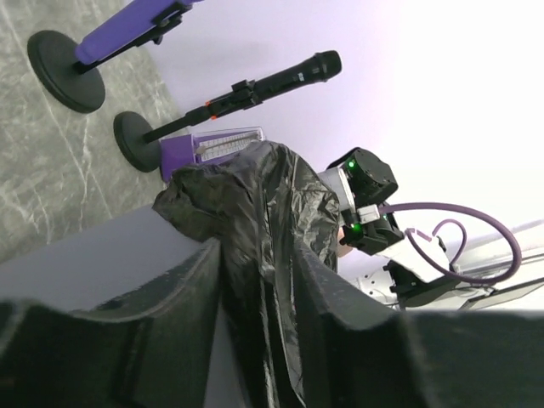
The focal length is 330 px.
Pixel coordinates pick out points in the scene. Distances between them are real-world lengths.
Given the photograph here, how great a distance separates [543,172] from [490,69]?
0.329 meters

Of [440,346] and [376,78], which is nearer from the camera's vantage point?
[440,346]

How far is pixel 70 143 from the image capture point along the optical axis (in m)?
0.440

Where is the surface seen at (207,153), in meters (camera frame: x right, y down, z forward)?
(-0.121, -0.101, 0.640)

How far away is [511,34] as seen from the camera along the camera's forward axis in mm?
714

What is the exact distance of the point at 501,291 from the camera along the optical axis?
821 mm

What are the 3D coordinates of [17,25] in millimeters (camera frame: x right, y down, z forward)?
(-320, -228, 417)

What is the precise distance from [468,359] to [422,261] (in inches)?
22.32

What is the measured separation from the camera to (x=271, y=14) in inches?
28.41

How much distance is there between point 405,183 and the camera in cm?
88.7

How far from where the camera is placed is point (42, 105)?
1.363 ft

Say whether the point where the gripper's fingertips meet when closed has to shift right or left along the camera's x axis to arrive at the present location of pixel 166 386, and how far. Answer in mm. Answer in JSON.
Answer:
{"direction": "left", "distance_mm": 17}

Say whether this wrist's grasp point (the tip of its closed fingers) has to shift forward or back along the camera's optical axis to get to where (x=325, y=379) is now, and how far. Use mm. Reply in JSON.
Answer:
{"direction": "back", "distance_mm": 85}

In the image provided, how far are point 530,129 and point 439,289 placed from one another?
523 mm

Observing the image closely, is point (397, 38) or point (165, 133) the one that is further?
point (397, 38)

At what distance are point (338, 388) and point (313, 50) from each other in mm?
793

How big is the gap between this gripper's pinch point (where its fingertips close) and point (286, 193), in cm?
5.6

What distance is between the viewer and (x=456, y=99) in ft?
2.559

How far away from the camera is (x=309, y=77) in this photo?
22.02 inches

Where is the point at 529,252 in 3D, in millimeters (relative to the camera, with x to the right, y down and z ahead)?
(736, 131, 937)

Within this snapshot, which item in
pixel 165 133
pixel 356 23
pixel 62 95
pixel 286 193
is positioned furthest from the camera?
pixel 356 23

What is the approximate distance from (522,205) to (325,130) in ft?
1.923

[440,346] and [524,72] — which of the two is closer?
[440,346]

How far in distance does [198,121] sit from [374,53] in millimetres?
447

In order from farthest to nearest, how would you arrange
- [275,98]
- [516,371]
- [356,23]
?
1. [275,98]
2. [356,23]
3. [516,371]

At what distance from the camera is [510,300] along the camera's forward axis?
82.9cm

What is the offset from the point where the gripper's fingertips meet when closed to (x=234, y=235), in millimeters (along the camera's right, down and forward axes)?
(-11, -4, 7)
